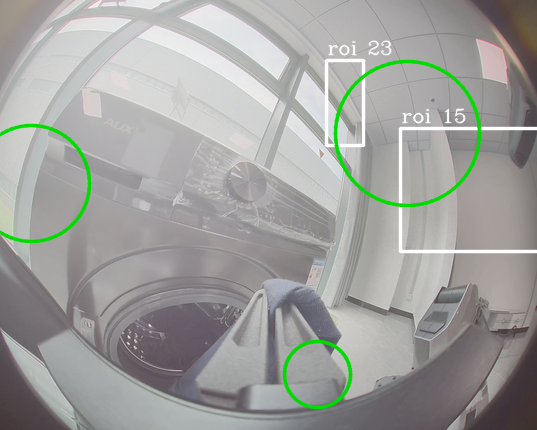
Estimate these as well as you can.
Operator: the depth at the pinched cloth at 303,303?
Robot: 0.2 ft
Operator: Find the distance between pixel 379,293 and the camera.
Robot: 5.5 ft
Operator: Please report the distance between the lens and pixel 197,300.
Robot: 0.6 ft
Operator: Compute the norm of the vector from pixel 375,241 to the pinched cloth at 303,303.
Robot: 8.4 ft
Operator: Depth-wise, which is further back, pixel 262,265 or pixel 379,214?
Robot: pixel 379,214
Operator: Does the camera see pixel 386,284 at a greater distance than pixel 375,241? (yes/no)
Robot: no
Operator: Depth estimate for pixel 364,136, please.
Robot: 6.6 ft
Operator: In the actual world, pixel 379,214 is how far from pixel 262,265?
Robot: 8.3 ft
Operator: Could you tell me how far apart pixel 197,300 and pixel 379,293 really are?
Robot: 8.3 ft
